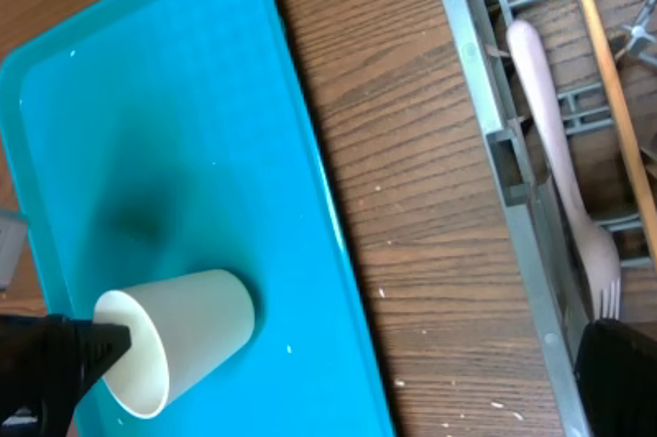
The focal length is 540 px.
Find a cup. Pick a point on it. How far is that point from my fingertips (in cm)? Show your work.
Where the fingertips would meet: pixel (327, 346), depth ~ 9.5 cm
Cup: pixel (186, 314), depth ~ 32.3 cm
Ahead = object depth - fingertip depth = 32.3 - 9.5 = 22.8 cm
Right of the fingertips ~ -8.6 cm
Down from the fingertips ~ 6.5 cm
Total distance = sqrt(ahead**2 + right**2 + down**2) = sqrt(22.8**2 + (-8.6)**2 + 6.5**2) = 25.2 cm
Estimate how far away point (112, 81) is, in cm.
42.3
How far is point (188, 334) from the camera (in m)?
0.32
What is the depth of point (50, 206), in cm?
47.1
